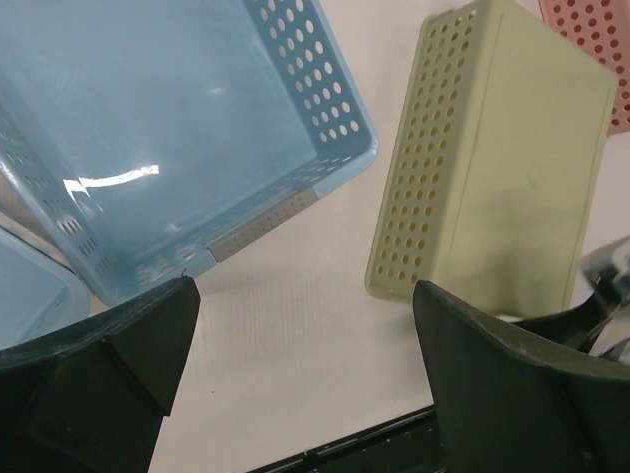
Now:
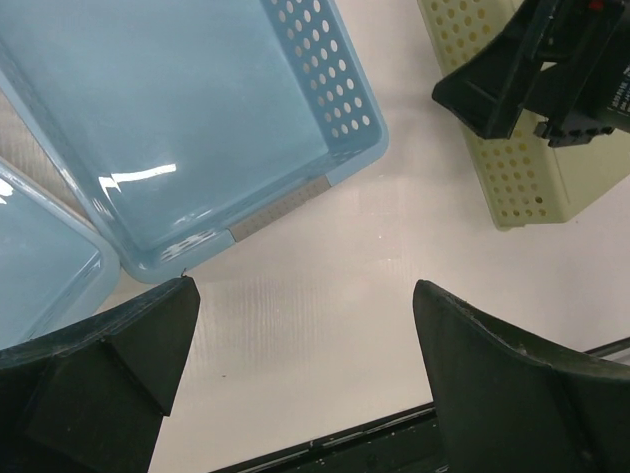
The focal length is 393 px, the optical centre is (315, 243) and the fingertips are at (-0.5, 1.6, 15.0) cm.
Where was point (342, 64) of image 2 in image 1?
[328, 67]
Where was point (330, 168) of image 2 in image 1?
[317, 178]
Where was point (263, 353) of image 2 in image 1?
[253, 366]
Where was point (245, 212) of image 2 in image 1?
[228, 228]
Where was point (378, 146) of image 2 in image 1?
[367, 154]
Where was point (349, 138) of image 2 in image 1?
[338, 143]
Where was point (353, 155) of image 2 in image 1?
[342, 164]
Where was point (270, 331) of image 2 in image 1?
[260, 344]
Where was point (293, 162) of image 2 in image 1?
[280, 168]
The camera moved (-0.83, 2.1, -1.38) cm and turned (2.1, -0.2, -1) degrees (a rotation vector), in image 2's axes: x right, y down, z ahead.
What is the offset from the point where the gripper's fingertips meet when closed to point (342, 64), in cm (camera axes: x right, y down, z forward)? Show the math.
In image 1: (328, 67)
Lens distortion: small
Corrected for the turn = (328, 67) rotated by (-2.1, 0.2, 1) degrees = (332, 84)
Shift in y = 84 - 64 = 20 px
Pixels from centre = 84 - 243 = -159 px
Depth = (focal length * move down - pixels from centre * move ahead) / shift = (393 * 2.1 - (-159) * (-1.38)) / 20 = (825.3 - 219.42) / 20 = 605.88 / 20 = 30.3 cm
Right of the camera: about 2.1 cm
Down from the camera: about -14.0 cm
Offset = (right, down, depth) - fingertips = (2.1, -14.0, 30.3) - (-0.5, 1.6, 15.0) = (2.6, -15.6, 15.3) cm
Between the fingers? no
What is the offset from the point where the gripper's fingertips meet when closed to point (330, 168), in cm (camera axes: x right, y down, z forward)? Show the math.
In image 1: (317, 178)
Lens distortion: small
Corrected for the turn = (317, 178) rotated by (-2.1, 0.2, 1) degrees = (319, 193)
Shift in y = 193 - 168 = 25 px
Pixels from centre = 193 - 243 = -50 px
Depth = (focal length * move down - pixels from centre * move ahead) / shift = (393 * 2.1 - (-50) * (-1.38)) / 25 = (825.3 - 69) / 25 = 756.3 / 25 = 30.3 cm
Right of the camera = (x - centre x) * depth / focal length = (330 - 315) * 30.3 / 393 = 1.2 cm
Down from the camera = (y - centre y) * depth / focal length = (168 - 243) * 30.3 / 393 = -5.8 cm
Offset = (right, down, depth) - fingertips = (1.2, -5.8, 30.3) - (-0.5, 1.6, 15.0) = (1.7, -7.4, 15.3) cm
Between the fingers? no
